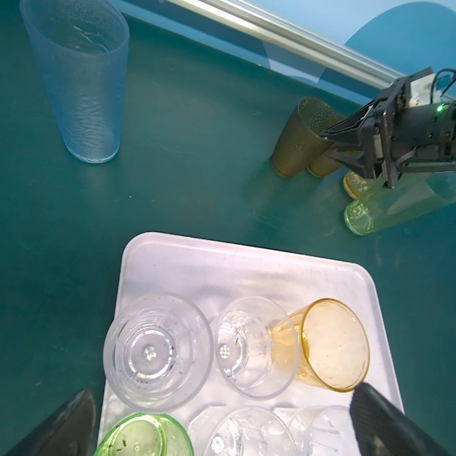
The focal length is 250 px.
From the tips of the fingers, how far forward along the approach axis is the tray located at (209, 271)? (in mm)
The approach-axis offset between the TCP and the tray located at (209, 271) is 218 mm.
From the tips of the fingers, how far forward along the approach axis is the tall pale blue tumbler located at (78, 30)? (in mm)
The approach-axis offset between the TCP and the tall pale blue tumbler located at (78, 30) is 239 mm.
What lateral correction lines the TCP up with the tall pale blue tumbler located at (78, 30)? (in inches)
The lateral move that lines the hand up with the tall pale blue tumbler located at (78, 30) is 5.1 in left.
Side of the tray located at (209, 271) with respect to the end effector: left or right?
The lateral correction needed for the tray located at (209, 271) is to the left.
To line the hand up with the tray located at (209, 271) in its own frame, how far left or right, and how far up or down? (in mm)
To line the gripper up with the tray located at (209, 271) in its own frame, it should move 12 mm left and 80 mm down.
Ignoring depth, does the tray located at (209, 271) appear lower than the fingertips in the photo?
No.
